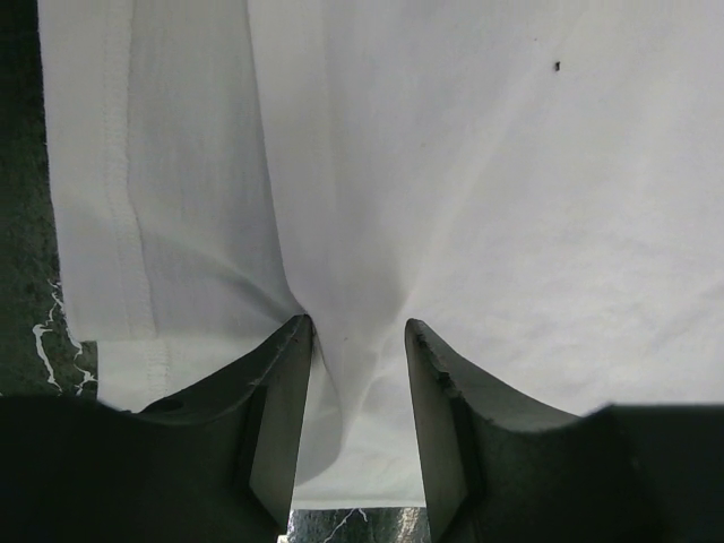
I want to know how far point <293, 34> is from the camera. In inches, please.
Answer: 5.0 inches.
How far is point <578, 197> from me, looking through this camera (inches)?
Answer: 6.7 inches.
3 inches: is point <352, 281> farther than that from the camera? True or false?
Answer: True.
how far apart point <293, 34> and point <13, 341>
In inches, please.
Answer: 5.1 inches.
What's the spatial distance between point <675, 187> and point <352, 281> (inches)?
Answer: 5.5 inches.
How far do you reckon point <420, 423> is from point <578, 197> (inches)?
Answer: 4.3 inches.
Estimate the distance between the camera and point <377, 172>. In inches, please.
Answer: 5.8 inches.
I wonder if point <675, 187> is further away from the camera than point <13, 341>. True or false?
Answer: True.
